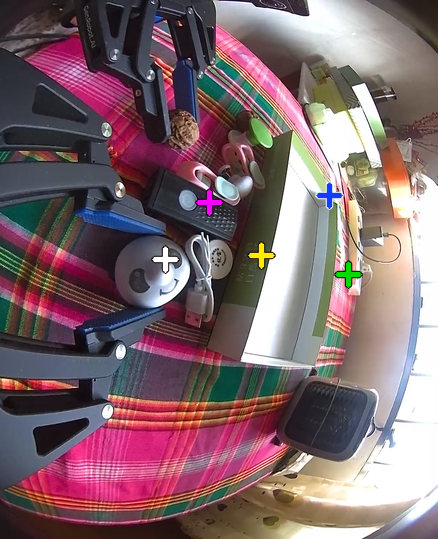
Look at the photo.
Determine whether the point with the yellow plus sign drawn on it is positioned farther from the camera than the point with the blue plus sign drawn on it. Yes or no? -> No
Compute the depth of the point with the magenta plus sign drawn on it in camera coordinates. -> 0.130 m
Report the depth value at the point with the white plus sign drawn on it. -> 0.112 m
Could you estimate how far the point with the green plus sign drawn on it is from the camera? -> 0.403 m
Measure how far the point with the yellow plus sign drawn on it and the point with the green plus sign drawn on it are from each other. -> 0.377 m
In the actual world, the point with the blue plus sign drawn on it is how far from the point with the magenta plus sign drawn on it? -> 0.230 m
